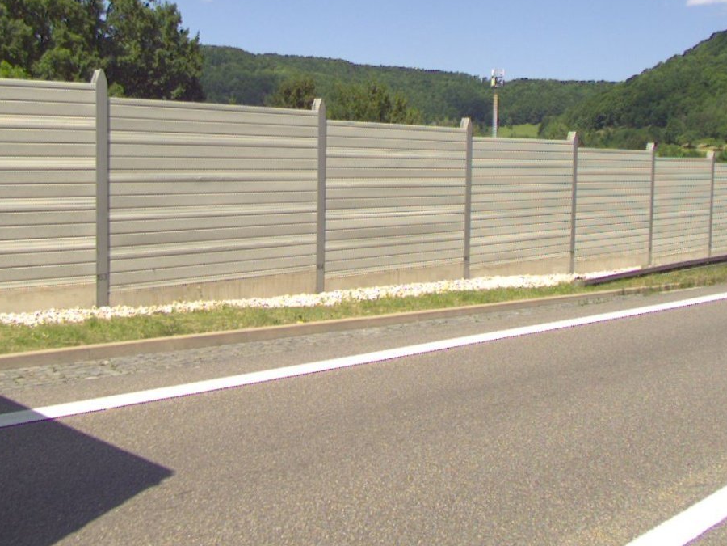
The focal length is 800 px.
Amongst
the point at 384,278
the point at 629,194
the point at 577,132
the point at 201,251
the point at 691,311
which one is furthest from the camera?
the point at 629,194

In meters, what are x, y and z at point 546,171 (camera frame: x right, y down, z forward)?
(3.88, -2.14, 17.92)

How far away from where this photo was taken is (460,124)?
15480 millimetres

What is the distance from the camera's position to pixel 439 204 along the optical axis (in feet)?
50.3

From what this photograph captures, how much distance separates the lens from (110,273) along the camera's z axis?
34.1 ft

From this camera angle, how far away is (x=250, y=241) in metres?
12.1

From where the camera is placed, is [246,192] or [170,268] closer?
[170,268]

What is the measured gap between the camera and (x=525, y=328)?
35.1 ft

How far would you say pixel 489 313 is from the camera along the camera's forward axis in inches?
478

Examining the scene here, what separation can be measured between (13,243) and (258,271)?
3.89 m

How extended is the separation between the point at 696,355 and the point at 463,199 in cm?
736

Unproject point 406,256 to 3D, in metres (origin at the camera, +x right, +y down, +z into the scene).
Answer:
(0.74, -0.29, 14.82)

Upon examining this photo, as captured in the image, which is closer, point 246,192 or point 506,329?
point 506,329

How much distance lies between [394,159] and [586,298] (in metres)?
3.93

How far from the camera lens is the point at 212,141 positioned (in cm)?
1138

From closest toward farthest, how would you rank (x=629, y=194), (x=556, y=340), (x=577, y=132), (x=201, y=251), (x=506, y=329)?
(x=556, y=340) < (x=506, y=329) < (x=201, y=251) < (x=577, y=132) < (x=629, y=194)

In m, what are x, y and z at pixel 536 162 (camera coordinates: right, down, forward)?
(3.62, -2.27, 17.61)

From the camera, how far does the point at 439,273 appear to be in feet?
50.8

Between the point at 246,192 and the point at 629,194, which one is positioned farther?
the point at 629,194

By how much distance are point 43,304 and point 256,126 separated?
411 centimetres

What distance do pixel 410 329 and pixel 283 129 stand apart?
391cm

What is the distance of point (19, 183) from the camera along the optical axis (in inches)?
372

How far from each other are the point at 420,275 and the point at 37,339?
332 inches
